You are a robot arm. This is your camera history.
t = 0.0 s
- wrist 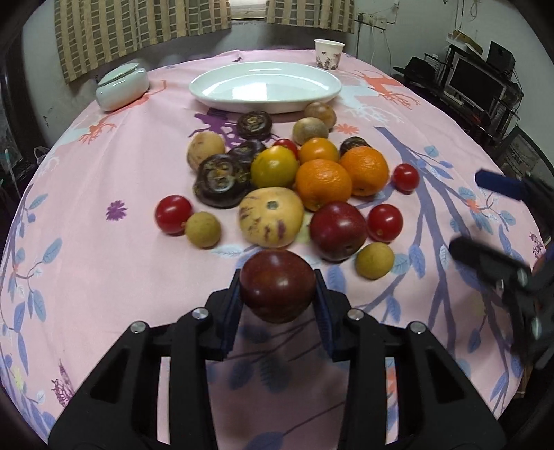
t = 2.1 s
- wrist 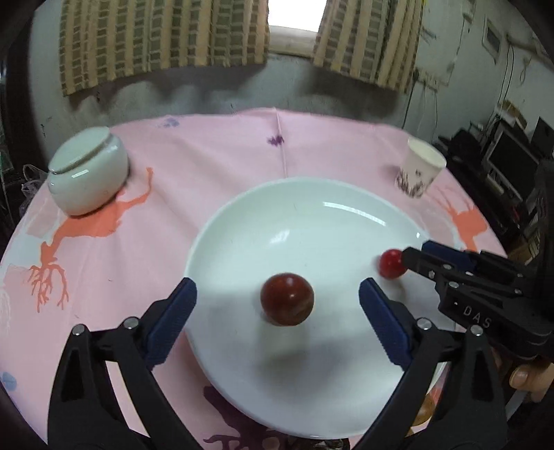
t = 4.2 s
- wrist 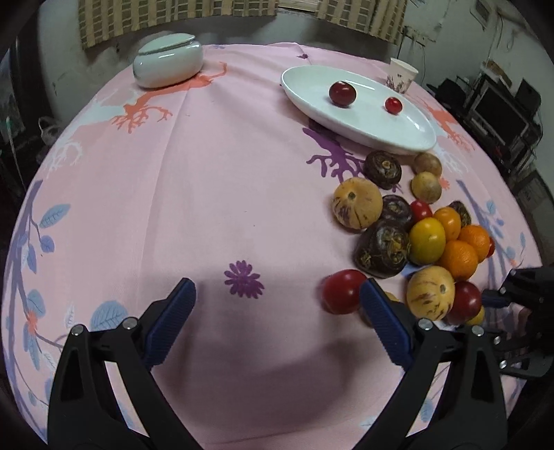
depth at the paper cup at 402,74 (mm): 333
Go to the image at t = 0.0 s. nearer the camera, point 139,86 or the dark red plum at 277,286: dark red plum at 277,286
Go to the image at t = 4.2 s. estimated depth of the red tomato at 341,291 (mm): 122
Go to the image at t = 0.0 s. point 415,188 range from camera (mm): 183
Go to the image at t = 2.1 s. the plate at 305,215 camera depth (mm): 232
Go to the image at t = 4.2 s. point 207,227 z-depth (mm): 153
